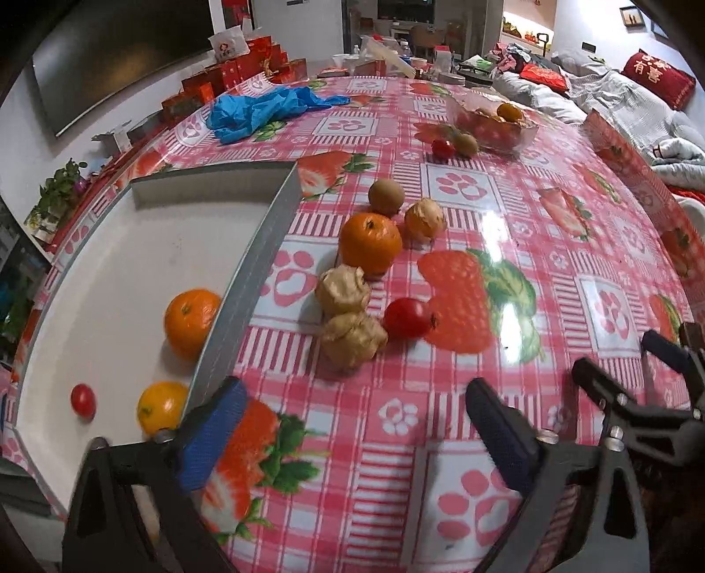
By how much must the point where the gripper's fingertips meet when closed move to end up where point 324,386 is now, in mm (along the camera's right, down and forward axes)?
(-15, 8, 2)

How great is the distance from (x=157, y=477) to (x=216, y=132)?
0.42 metres

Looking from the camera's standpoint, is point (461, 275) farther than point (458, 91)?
No

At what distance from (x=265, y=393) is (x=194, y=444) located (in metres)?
0.07

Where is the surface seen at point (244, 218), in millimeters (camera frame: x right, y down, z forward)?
(-88, -66, 196)

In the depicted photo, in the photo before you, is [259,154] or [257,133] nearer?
[259,154]

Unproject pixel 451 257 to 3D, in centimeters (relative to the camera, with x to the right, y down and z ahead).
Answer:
(6.5, -3.0, 17.5)

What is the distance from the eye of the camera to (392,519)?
96 millimetres

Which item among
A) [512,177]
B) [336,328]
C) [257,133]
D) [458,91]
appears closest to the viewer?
[336,328]

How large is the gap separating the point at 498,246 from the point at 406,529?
19.0cm

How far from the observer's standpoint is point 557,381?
0.12 m

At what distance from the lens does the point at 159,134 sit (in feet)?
3.86

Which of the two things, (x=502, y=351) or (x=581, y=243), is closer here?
(x=502, y=351)

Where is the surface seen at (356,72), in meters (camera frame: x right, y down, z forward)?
(0.004, -0.680, 0.598)

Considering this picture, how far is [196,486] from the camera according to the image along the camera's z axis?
0.06m

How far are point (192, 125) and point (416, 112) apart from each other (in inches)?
13.57

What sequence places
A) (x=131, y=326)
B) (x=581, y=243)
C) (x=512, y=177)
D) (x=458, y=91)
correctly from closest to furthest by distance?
(x=131, y=326) → (x=581, y=243) → (x=512, y=177) → (x=458, y=91)

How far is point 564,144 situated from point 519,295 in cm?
41.9

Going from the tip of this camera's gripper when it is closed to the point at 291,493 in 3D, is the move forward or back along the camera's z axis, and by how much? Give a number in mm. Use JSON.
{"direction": "back", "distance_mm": 27}

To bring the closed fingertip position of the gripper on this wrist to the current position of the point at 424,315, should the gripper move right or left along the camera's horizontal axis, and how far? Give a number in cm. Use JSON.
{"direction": "right", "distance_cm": 3.5}

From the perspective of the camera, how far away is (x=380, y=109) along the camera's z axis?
1.093 feet

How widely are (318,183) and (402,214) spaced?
0.271ft

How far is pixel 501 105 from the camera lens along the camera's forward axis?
0.25 metres

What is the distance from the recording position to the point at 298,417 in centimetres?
12.4

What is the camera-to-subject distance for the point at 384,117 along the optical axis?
31.2 centimetres

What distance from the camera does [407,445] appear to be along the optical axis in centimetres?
11.6

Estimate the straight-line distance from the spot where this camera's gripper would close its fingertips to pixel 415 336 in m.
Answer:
0.04
